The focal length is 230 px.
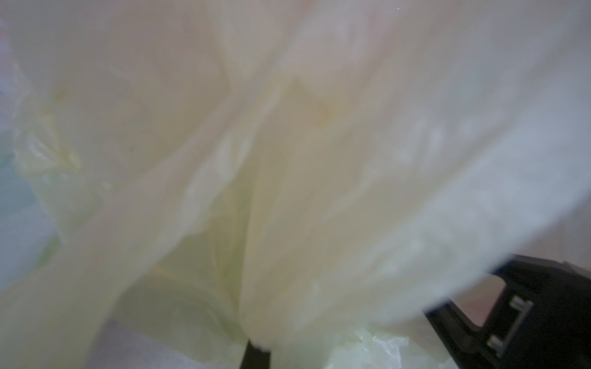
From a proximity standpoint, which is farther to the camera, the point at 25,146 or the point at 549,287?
the point at 549,287

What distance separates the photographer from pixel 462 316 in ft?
0.434

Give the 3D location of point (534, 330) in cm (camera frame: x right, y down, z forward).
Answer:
(9.8, 5.6, 10.7)

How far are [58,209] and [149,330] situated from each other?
0.068 m

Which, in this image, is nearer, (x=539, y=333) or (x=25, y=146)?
(x=25, y=146)

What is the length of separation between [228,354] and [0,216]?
4.59 inches

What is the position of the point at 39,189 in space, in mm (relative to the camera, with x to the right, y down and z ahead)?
(-108, 2, 88)

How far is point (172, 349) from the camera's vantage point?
0.368 feet

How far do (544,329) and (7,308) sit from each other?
217mm

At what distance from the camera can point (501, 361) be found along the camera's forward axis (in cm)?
11.0

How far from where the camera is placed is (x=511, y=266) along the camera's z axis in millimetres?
119

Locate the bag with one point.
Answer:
[273,124]

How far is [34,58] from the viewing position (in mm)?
94

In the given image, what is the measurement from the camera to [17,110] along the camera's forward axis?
84mm

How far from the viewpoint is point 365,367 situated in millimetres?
136

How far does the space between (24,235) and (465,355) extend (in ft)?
0.658

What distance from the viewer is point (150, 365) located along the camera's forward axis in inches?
4.07
